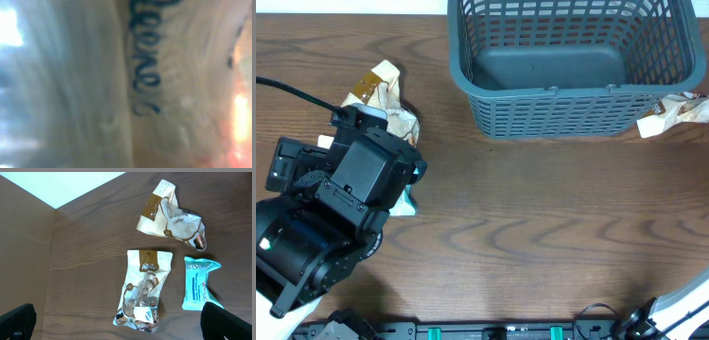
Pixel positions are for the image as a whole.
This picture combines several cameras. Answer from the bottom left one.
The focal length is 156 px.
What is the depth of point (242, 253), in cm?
34.5
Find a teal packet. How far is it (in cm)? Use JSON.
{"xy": [198, 284], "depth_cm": 33.5}
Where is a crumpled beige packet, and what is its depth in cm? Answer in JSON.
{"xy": [171, 217], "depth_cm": 40.1}
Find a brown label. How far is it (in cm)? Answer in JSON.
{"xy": [149, 259], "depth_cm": 44.2}
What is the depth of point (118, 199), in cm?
59.4
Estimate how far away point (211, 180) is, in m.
0.423
